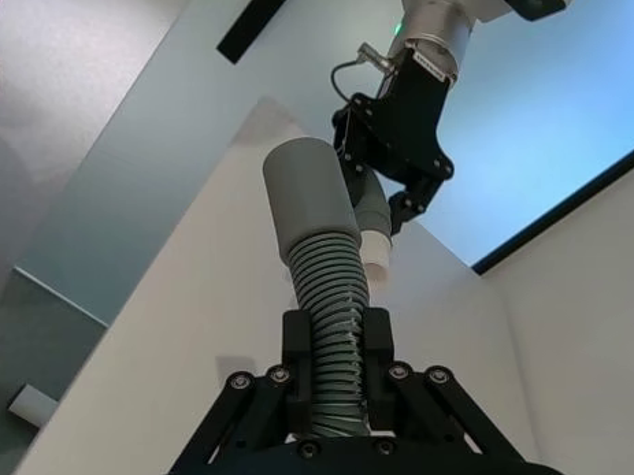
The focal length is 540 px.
Question: Range to the spot at (171, 4)? Roughly is fine.
Answer: Approx. 196 centimeters.

Question: What's the distance from my viewpoint to the spot at (519, 471)? Roughly is fine.
Answer: Approx. 11 centimeters.

Question: Report the depth value at the spot at (136, 405). Roughly is fine.
Answer: Approx. 32 centimeters.

Question: Which one is less deep in the scene, the spot at (412, 349) or the spot at (497, 177)?
Answer: The spot at (412, 349).

Question: Estimate the distance between the camera and the spot at (500, 393). Roughly is fine.
Answer: Approx. 70 centimeters.

